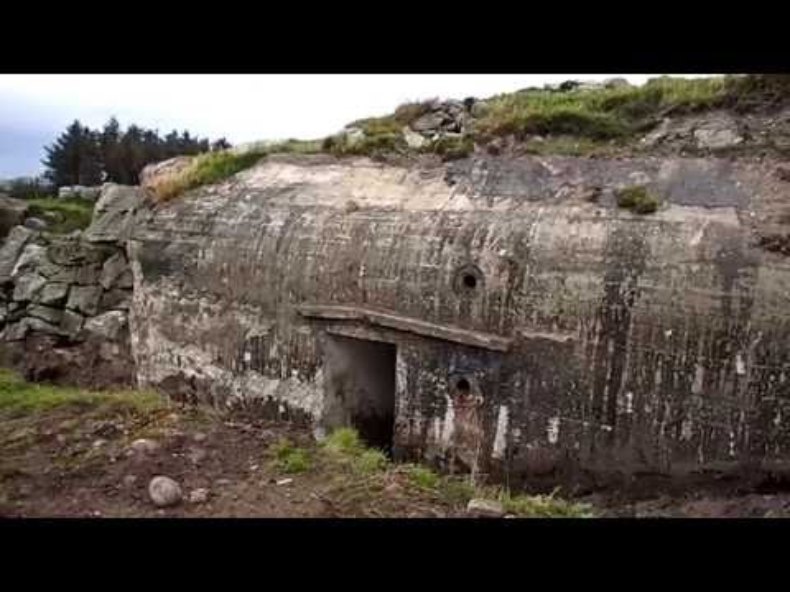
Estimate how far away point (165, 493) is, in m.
5.84
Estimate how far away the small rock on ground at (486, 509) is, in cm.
564.3
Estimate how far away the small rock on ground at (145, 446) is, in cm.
690.6
